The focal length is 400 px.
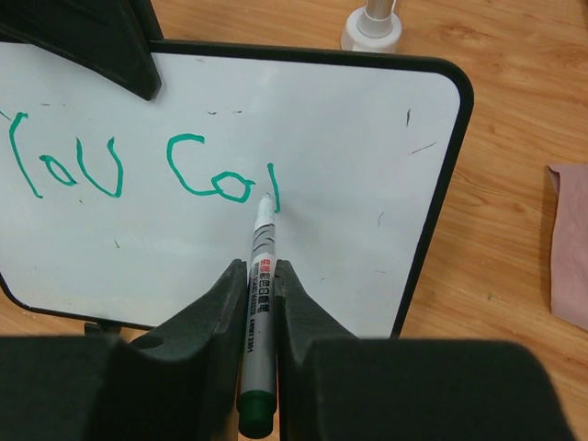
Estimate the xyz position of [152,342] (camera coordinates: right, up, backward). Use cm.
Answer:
(-2.6, -2.3, -7.3)

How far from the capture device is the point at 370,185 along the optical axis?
20.5 centimetres

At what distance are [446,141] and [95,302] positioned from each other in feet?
0.848

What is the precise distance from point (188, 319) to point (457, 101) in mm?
151

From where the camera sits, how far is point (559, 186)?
363 millimetres

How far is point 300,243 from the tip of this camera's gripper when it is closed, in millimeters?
86

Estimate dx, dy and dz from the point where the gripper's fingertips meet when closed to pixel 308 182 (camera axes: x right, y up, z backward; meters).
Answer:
(0.019, 0.039, -0.060)

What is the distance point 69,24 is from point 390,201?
171 millimetres

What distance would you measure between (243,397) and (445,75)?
152 mm

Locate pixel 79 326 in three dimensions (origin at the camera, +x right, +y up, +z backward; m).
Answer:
(-0.180, -0.089, -0.323)

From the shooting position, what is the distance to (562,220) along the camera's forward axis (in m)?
0.339

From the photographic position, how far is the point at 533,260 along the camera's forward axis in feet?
1.126

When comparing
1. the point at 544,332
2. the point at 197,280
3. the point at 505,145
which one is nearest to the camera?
the point at 197,280

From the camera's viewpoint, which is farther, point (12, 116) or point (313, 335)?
point (12, 116)

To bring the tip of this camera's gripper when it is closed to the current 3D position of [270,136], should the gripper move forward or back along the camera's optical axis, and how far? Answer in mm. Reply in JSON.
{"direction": "forward", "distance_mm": 47}

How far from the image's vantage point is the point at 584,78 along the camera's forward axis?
40.9cm

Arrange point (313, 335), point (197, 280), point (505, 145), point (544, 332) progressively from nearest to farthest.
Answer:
1. point (313, 335)
2. point (197, 280)
3. point (544, 332)
4. point (505, 145)

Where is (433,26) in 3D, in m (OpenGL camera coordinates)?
(0.152, 0.213, -0.434)

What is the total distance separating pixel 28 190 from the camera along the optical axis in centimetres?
23.2

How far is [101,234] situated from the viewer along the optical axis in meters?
0.245

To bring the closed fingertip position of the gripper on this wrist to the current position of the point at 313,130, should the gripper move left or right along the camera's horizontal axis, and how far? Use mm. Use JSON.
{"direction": "right", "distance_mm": 21}

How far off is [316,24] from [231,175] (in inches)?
11.91

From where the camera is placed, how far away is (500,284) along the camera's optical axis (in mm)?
336

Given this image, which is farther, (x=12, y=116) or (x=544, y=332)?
(x=544, y=332)

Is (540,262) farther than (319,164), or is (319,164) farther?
(540,262)

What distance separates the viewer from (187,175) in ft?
0.699

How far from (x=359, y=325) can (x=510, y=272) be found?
15.6 centimetres
